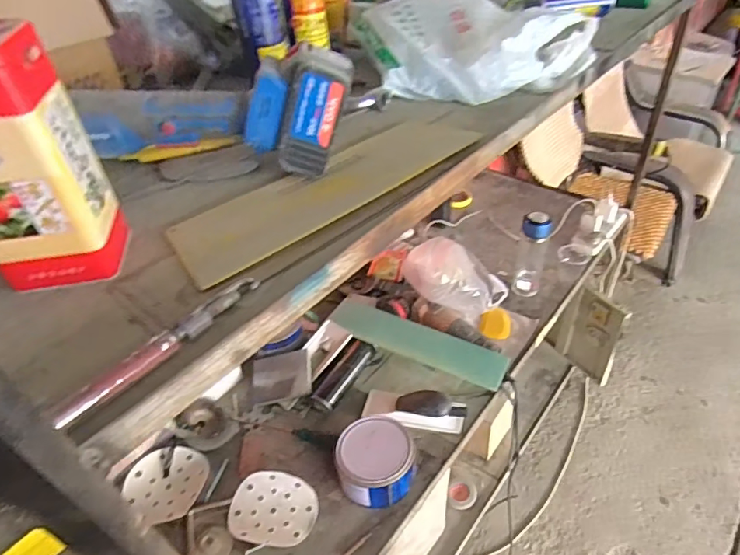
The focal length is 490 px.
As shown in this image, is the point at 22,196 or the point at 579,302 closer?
the point at 22,196

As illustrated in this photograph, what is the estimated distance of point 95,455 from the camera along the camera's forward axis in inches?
11.75

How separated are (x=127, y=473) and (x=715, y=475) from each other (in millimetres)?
1640

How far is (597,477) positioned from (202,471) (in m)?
1.210

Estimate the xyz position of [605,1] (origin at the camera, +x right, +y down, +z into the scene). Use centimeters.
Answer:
(45.3, -52.4, 94.8)

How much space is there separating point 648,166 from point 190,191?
1.898 m

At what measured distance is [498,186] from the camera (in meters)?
1.575

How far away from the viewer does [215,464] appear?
90.6 centimetres

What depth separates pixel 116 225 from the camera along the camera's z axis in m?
0.455

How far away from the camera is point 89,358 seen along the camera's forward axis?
36.4cm

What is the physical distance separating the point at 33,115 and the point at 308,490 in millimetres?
686

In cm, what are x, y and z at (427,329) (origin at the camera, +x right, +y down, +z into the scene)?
(13.1, 11.8, 109.0)

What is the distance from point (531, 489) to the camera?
4.789ft

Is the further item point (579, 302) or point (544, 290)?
point (579, 302)

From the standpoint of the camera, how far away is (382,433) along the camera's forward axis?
0.822 metres

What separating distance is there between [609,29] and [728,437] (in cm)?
135.1

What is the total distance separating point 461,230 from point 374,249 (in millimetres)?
1017

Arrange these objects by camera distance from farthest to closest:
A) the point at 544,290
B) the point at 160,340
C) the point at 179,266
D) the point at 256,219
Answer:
the point at 544,290, the point at 256,219, the point at 179,266, the point at 160,340

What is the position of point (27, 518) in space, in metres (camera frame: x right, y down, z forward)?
(-0.183, 0.131, 0.275)

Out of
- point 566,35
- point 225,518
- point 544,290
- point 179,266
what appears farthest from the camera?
point 544,290

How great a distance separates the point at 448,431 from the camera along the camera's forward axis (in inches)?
35.86

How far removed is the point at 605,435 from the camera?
155.9 centimetres

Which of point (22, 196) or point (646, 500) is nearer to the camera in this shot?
point (22, 196)
